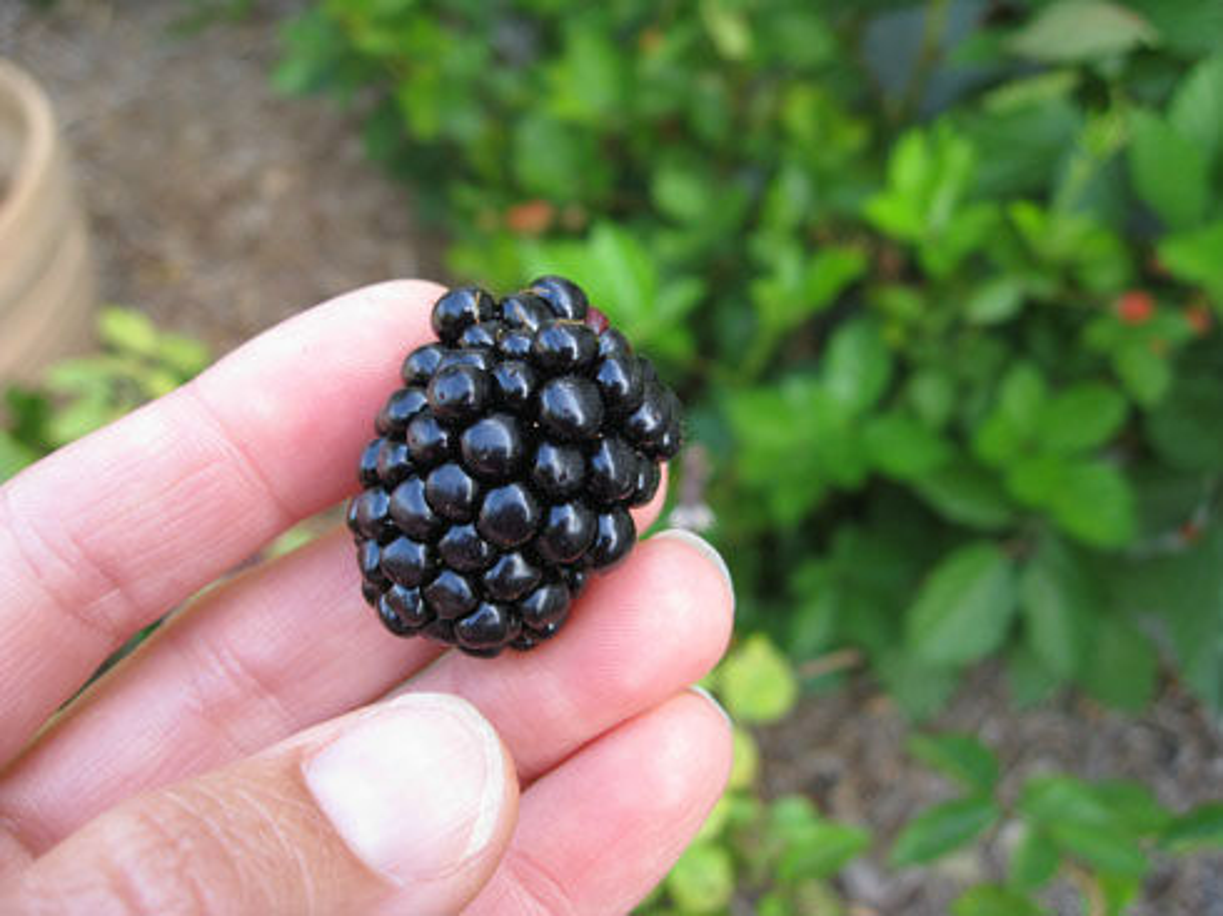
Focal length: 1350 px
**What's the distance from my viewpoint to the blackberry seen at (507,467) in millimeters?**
114 mm.

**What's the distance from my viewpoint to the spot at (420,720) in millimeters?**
111 mm.

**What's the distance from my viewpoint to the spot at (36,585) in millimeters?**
130 mm.

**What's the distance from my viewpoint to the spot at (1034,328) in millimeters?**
165 mm.

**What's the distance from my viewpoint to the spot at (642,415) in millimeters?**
118 mm.

